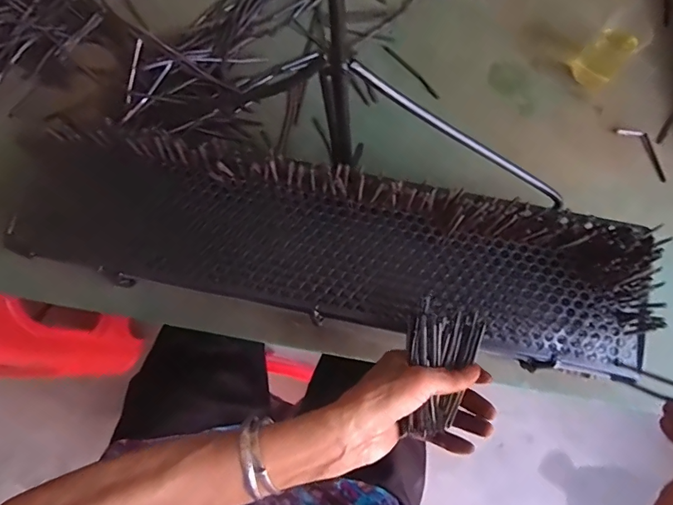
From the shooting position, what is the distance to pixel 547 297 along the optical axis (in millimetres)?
393

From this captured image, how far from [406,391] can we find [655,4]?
1.971ft

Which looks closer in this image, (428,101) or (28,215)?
(28,215)

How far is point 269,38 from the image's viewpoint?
1.857ft

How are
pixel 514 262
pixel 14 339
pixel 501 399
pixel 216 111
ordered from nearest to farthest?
1. pixel 514 262
2. pixel 216 111
3. pixel 14 339
4. pixel 501 399

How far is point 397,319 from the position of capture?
40.4 centimetres

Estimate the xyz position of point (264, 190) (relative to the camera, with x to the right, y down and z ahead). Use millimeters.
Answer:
(-70, -61, 435)

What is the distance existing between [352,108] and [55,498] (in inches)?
18.49

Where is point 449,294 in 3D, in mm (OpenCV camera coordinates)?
(105, 39, 397)

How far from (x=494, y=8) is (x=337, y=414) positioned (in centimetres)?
52.2

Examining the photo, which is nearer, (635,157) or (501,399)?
(635,157)

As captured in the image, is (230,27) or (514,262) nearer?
(514,262)

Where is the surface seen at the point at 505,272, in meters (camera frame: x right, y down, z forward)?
(0.160, 0.019, 0.405)

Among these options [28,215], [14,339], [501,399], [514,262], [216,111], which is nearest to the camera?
[514,262]

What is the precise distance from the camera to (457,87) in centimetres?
53.0

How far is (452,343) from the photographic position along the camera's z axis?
0.375 metres

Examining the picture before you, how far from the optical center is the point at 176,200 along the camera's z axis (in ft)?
1.484

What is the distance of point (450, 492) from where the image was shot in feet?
3.187

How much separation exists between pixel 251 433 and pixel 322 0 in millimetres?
520

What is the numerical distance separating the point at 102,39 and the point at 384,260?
1.552ft

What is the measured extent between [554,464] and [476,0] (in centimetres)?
97.8

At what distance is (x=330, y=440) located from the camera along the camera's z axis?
1.042 feet

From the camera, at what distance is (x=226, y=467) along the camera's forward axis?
0.320 meters
